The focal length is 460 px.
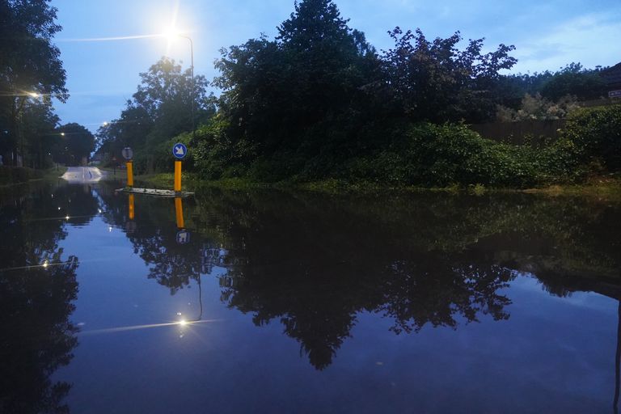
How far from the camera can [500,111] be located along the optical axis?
20625 millimetres

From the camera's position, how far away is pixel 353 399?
2.72 meters

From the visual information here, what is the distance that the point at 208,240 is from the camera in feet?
26.8

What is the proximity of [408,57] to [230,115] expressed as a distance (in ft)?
46.3

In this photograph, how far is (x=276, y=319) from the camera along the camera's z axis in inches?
160

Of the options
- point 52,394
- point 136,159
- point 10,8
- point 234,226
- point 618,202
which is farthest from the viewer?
point 136,159

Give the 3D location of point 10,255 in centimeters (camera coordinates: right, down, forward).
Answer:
(-472, 76, 718)

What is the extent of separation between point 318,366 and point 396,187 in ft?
57.6

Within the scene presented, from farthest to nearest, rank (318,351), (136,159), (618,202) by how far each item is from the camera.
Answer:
1. (136,159)
2. (618,202)
3. (318,351)

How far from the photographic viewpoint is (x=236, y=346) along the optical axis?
347 cm

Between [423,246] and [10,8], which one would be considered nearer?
[423,246]

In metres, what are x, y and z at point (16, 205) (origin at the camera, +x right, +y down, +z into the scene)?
(-10.53, -0.04, 16.39)

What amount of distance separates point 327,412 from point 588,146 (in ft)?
59.3

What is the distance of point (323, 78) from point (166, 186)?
450 inches

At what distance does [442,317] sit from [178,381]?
237 centimetres

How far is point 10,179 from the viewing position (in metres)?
35.4

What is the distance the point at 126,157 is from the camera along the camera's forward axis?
81.5ft

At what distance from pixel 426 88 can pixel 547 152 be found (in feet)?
19.8

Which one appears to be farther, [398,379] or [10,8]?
[10,8]

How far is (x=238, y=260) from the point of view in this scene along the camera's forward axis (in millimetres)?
6469

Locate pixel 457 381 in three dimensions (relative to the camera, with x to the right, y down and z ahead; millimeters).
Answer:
(939, 1114, 2926)

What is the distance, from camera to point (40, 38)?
3055cm

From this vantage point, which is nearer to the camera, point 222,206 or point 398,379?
point 398,379
